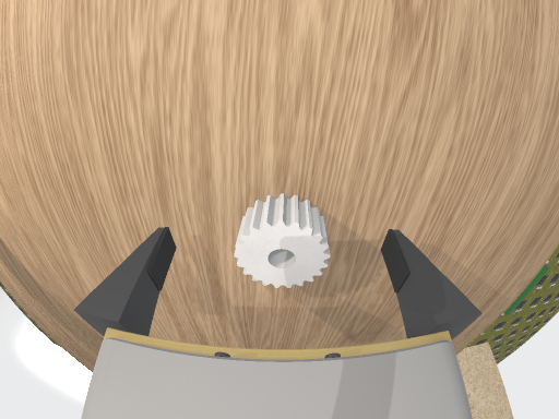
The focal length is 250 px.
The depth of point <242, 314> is 19.8 cm.
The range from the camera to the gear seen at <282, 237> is 11.5 cm.
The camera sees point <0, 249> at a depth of 19.6 cm.
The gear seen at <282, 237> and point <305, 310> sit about 10.3 cm from each other.
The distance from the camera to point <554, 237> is 14.0 cm.
